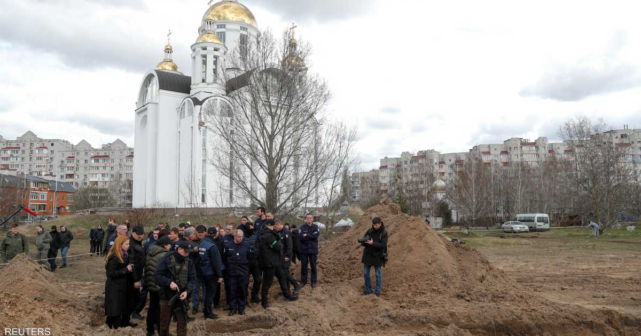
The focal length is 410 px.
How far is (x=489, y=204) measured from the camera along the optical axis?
50812 mm

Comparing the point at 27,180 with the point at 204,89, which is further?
the point at 27,180

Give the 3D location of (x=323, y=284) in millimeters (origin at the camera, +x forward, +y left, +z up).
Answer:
(10055, -71, -2820)

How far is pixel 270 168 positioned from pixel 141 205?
28.9 metres

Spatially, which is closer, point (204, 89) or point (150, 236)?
point (150, 236)

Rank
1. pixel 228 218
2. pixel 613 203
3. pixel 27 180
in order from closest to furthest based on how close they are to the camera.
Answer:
pixel 228 218, pixel 613 203, pixel 27 180

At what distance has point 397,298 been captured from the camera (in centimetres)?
861

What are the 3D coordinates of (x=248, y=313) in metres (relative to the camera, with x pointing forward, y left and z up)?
(7.96, 1.38, -2.80)

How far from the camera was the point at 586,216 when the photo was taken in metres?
42.4

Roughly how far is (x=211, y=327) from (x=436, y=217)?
38.3 m

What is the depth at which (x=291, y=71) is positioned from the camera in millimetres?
18375

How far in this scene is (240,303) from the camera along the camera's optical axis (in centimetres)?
791

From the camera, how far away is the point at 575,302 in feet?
29.7

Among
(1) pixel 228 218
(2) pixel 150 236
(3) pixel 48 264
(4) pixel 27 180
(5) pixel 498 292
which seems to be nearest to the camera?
(5) pixel 498 292

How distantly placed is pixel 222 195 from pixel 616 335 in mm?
19297

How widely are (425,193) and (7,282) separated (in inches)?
2037

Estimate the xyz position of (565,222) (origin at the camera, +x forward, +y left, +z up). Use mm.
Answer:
(46875, -27776, -6196)

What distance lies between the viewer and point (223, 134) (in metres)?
19.0

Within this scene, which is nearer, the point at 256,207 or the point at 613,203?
the point at 256,207

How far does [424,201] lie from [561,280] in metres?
41.4

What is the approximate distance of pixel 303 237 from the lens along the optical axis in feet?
31.7

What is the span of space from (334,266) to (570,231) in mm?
34450

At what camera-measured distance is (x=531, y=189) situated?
5625 cm
